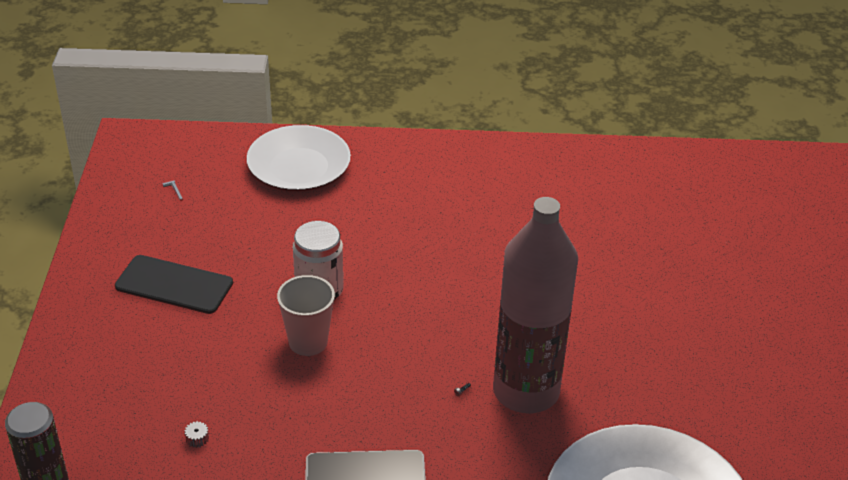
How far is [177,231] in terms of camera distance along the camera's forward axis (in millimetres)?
1926

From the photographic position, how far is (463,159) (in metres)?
2.071

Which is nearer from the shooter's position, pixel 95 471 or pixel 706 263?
pixel 95 471

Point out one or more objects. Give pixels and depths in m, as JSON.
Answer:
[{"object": "gear", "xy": [196, 434], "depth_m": 1.619}, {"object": "plate", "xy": [298, 157], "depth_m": 2.058}]

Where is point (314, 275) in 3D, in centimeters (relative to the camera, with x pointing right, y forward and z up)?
(-14.8, 177.6, -4.8)

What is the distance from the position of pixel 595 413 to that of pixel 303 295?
1.357ft

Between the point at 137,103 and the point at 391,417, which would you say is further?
the point at 137,103

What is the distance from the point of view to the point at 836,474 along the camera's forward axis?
161.7 cm

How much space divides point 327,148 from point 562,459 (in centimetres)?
70.3

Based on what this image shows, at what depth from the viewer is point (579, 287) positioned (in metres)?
1.857

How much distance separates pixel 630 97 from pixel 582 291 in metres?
1.952

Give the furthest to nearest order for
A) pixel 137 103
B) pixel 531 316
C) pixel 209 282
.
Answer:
pixel 137 103, pixel 209 282, pixel 531 316

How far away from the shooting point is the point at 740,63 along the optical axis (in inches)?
151.67

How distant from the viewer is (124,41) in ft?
12.667

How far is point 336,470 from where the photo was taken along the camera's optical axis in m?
1.593

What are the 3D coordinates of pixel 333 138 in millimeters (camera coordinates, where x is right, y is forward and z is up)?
(-143, 2071, 160)

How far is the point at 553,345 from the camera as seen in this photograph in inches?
63.17

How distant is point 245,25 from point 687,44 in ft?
4.349
